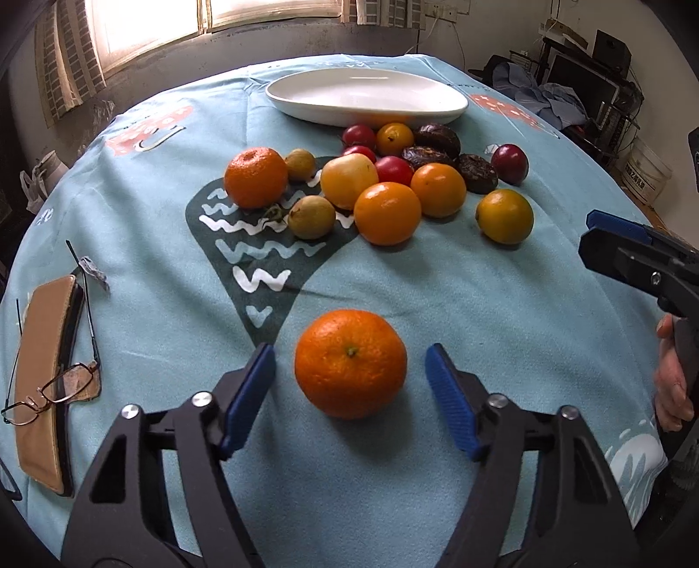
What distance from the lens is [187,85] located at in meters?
0.44

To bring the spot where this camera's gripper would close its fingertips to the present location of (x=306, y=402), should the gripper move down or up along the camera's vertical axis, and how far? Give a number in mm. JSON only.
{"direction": "down", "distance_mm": 19}

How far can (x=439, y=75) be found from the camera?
41.5 centimetres

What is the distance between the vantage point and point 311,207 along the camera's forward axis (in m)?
0.15

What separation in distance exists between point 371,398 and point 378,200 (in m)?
0.10

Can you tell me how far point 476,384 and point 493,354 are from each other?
47 millimetres

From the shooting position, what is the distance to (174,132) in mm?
249

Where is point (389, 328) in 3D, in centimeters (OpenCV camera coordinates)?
(1.6, 2.0, 10.3)

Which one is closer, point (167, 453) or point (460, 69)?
point (167, 453)

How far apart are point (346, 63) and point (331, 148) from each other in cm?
38.2

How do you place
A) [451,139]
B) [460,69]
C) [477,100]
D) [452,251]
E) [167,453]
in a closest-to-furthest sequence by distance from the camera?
[167,453], [452,251], [451,139], [477,100], [460,69]

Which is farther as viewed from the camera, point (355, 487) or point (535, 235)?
point (535, 235)

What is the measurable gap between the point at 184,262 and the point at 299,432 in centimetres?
11.9

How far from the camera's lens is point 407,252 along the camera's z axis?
0.517 ft

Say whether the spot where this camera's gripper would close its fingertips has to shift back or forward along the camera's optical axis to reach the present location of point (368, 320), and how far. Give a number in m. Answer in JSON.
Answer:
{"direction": "back", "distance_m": 0.030}

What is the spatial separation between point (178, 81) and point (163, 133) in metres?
0.87

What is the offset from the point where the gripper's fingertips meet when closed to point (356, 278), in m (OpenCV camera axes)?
(0.004, -0.034, 0.014)

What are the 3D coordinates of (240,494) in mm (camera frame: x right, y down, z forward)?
(-46, 92, 78)

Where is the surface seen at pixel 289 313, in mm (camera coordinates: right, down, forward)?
(-30, 18, 131)

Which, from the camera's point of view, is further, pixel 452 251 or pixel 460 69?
pixel 460 69

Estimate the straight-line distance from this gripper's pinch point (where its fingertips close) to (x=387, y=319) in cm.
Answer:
2.4

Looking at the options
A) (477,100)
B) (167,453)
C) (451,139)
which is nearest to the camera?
(167,453)

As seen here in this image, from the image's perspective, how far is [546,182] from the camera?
21.1 centimetres

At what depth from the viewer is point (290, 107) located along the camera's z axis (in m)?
0.22

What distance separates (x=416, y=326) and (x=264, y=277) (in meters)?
0.08

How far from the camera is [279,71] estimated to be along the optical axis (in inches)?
15.13

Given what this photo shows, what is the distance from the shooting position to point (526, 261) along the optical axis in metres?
0.16
